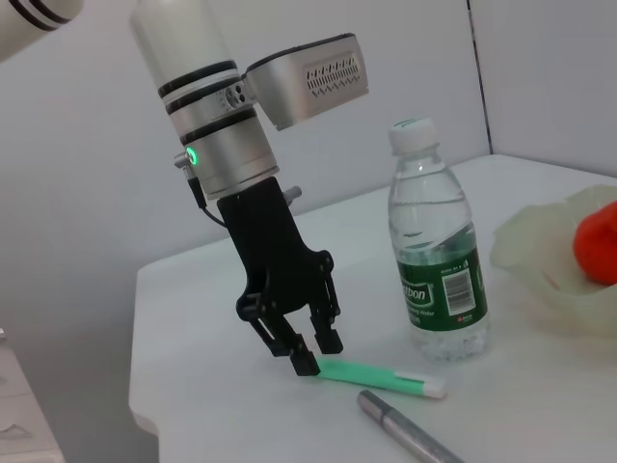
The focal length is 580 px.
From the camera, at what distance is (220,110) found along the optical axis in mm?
376

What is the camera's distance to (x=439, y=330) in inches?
16.72

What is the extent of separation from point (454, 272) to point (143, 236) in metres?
0.570

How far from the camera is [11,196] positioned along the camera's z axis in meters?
0.796

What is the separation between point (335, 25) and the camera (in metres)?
0.863

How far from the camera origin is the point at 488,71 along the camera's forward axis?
91.7cm

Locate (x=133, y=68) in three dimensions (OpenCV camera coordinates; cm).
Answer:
(-24.8, -22.5, 80.2)

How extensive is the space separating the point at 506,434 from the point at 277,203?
0.206 metres

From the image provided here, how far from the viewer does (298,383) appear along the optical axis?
0.461 m

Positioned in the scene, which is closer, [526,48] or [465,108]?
[526,48]

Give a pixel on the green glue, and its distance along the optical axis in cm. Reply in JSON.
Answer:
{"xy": [382, 378], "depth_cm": 42.5}

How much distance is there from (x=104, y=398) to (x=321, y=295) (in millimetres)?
618

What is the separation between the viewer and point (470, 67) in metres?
0.933

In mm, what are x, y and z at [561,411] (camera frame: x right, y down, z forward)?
(150, 109, 360)

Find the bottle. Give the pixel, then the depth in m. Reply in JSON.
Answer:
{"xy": [437, 265], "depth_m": 0.408}

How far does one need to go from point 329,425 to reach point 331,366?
6.5 cm

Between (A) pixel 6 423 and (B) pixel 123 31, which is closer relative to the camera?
(B) pixel 123 31

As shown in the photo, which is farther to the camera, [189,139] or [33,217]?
[33,217]

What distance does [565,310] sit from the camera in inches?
16.24
